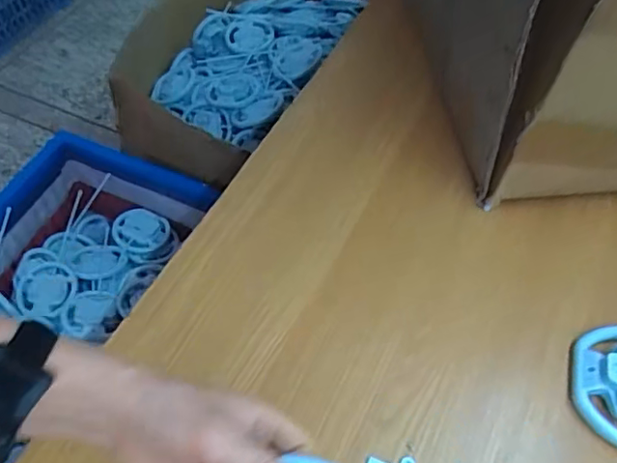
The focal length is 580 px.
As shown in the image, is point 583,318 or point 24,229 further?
point 24,229

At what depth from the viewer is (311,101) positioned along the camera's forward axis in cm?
66.5

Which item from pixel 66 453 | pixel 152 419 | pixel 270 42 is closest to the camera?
pixel 152 419

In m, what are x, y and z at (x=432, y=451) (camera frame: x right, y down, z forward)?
(0.091, 0.165, 0.436)

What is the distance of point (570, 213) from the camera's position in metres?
0.605

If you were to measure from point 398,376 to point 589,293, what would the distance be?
0.659ft

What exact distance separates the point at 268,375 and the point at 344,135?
30.1 cm

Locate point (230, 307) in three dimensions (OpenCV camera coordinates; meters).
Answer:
(-0.068, 0.066, 0.490)

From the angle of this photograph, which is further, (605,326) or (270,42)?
(270,42)

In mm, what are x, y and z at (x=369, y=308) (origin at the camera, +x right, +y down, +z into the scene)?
(52, 68, 510)

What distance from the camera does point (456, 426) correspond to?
1.484 ft

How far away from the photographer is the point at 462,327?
0.514 metres

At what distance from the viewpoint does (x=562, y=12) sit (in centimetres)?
42.1

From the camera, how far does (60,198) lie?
1.089 metres

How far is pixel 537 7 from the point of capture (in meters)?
0.422

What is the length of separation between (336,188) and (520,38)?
22.2cm

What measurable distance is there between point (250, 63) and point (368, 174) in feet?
2.395

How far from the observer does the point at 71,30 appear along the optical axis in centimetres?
191.8

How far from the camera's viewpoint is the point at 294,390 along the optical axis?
0.454 m

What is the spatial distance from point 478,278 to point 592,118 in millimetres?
162

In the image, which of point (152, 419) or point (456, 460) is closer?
point (152, 419)

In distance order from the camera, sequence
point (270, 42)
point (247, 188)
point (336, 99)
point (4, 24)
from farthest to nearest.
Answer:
1. point (4, 24)
2. point (270, 42)
3. point (336, 99)
4. point (247, 188)

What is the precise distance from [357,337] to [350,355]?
0.018m
